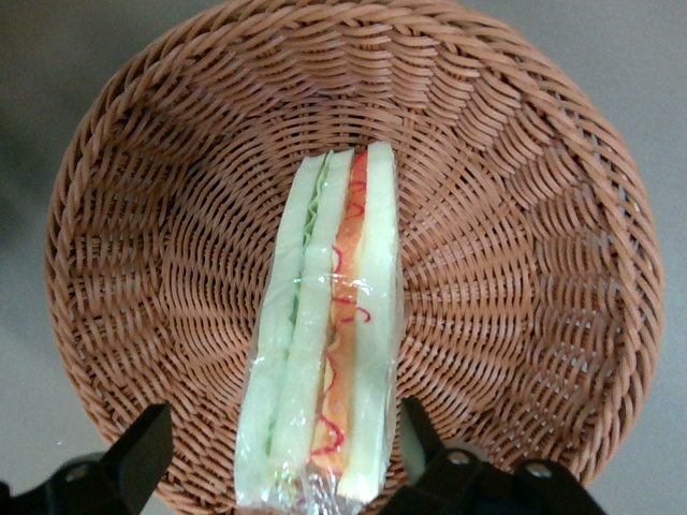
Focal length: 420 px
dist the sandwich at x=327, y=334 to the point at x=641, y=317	13.4 cm
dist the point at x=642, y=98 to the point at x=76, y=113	30.9 cm
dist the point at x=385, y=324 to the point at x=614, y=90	16.9 cm
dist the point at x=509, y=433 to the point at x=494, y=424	1.1 cm
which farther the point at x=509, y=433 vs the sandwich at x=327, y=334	the point at x=509, y=433
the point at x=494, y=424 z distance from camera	23.5 cm
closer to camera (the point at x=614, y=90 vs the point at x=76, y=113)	the point at x=614, y=90
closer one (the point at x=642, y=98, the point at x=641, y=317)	the point at x=641, y=317
